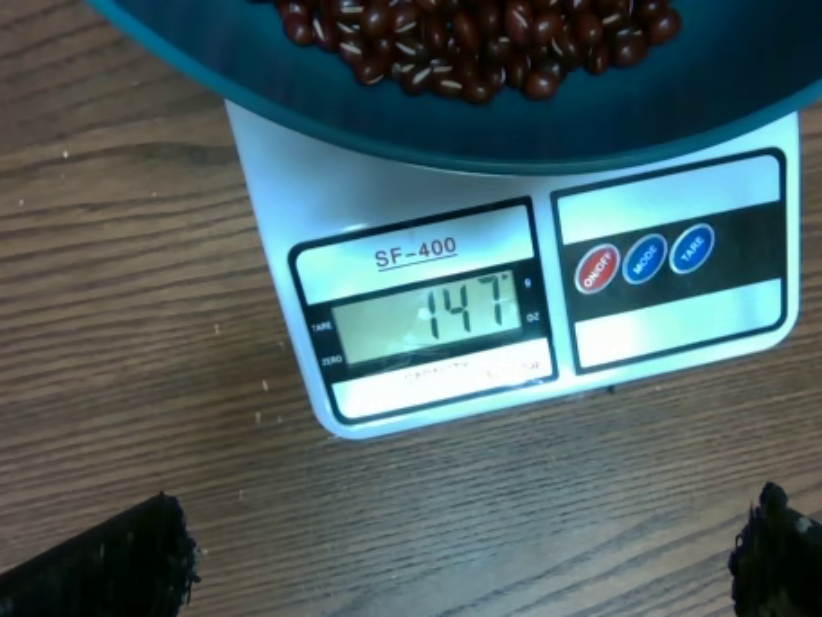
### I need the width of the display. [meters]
The display is roughly 0.017 metres across.

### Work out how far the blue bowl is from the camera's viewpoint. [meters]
From where the picture was taken, the blue bowl is about 0.105 metres away.

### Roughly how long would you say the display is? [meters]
At full length, the display measures close to 0.052 metres.

